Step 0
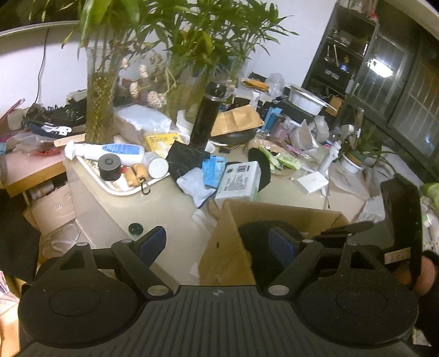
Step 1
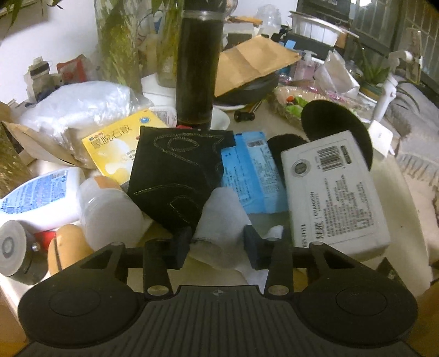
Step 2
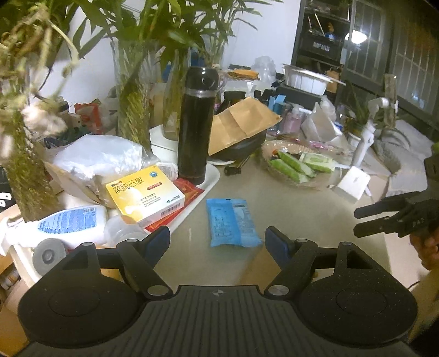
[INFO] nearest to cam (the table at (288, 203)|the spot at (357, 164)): the table at (288, 203)
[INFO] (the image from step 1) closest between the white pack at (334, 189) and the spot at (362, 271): the spot at (362, 271)
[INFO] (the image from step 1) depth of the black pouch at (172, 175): 20.4 cm
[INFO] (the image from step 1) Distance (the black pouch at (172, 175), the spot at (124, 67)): 23.5 cm
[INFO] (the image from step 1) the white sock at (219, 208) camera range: 15.7 cm
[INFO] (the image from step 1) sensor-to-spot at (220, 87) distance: 34.7 cm
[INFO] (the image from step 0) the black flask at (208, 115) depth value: 62.0 cm
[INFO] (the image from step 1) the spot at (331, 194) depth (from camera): 16.6 cm
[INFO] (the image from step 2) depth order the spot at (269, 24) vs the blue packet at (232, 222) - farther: the spot at (269, 24)
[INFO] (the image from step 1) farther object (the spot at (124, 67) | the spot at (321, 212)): the spot at (124, 67)
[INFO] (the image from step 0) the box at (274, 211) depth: 31.2 cm
